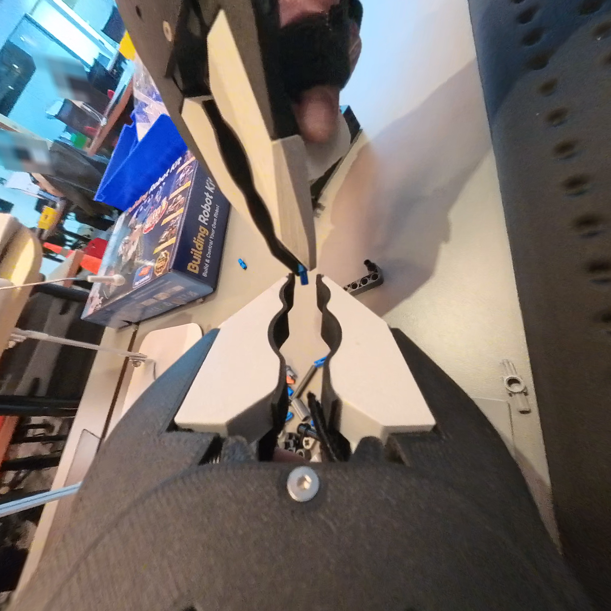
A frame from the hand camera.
<question>hey which is further back, the spot at pixel (326, 126) or the black angled beam at (363, 281)</question>
<answer>The black angled beam at (363, 281).</answer>
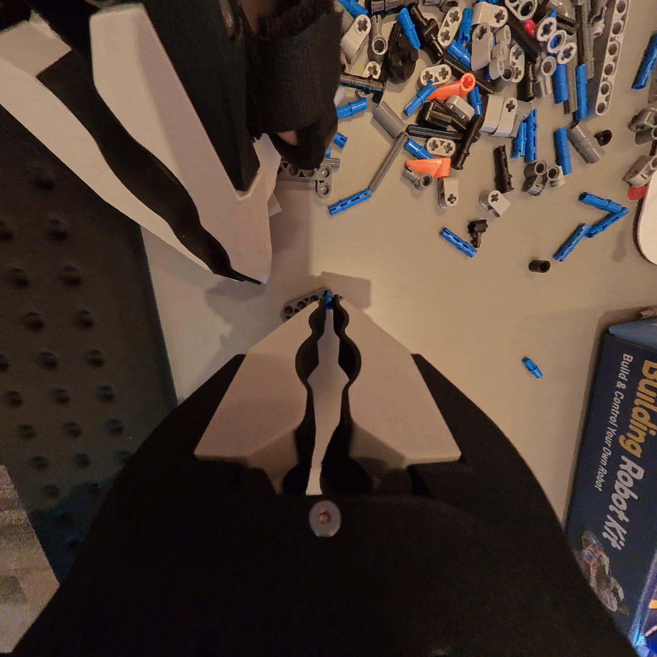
<question>hey which is further back, the spot at pixel (597, 259) or the spot at pixel (436, 103)</question>
<answer>The spot at pixel (597, 259).</answer>
